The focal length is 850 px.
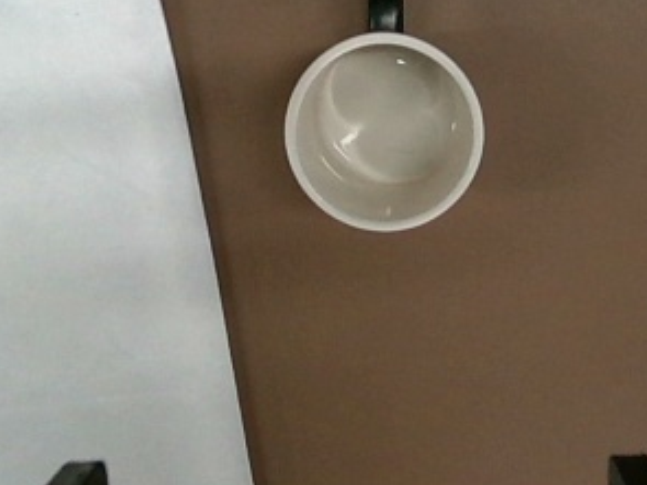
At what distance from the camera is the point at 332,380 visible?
0.530 m

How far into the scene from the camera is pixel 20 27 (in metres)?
0.488

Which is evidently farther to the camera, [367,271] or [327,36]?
[367,271]

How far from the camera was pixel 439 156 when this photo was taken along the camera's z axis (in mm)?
478

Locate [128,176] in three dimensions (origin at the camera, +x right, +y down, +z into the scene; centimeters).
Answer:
(-11.2, -3.9, 50.6)

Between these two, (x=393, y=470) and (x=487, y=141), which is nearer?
(x=487, y=141)

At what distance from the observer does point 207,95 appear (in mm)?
490

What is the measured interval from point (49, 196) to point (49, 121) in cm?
4.4

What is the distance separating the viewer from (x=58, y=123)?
1.646 ft

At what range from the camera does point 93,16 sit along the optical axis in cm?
48.0

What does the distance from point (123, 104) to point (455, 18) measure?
7.66 inches

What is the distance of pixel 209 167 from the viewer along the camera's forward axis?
0.502 metres

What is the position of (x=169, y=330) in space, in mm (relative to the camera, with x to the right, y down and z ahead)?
(-91, 51, 530)

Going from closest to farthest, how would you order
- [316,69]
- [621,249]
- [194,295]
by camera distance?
[316,69] → [621,249] → [194,295]

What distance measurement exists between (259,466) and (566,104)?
29.2 cm

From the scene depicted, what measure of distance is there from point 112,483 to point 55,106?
0.782 feet

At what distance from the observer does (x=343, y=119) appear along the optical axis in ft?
1.578

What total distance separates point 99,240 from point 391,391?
196 mm

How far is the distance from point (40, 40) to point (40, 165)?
0.072 meters

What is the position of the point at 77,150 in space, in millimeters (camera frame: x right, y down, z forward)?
(-141, -54, 505)

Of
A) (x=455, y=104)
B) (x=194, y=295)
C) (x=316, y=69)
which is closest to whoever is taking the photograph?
(x=316, y=69)

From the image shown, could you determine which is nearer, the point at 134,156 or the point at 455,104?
the point at 455,104

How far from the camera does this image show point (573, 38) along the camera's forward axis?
17.96 inches
